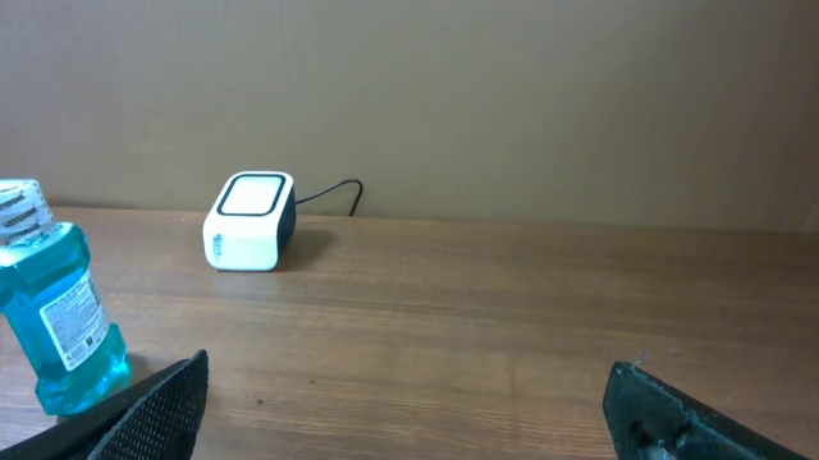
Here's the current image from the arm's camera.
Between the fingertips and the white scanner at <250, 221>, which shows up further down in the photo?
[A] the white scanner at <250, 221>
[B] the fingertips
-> B
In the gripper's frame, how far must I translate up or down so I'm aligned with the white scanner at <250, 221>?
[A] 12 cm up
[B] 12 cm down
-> B
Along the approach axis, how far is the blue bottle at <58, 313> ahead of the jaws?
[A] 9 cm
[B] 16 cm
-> B
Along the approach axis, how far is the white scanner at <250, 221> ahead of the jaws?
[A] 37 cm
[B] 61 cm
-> A
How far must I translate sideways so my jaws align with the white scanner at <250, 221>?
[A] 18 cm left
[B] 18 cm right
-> A
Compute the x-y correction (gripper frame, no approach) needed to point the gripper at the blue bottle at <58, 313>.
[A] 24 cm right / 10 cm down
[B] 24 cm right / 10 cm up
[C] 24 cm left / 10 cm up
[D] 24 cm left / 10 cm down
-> D
